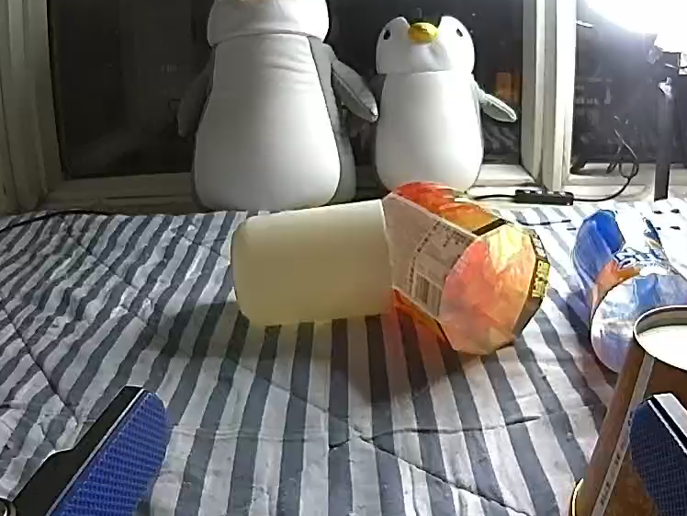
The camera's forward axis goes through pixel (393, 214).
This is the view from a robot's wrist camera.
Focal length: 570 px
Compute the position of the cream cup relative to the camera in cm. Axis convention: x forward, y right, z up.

33.6, -5.4, -3.0

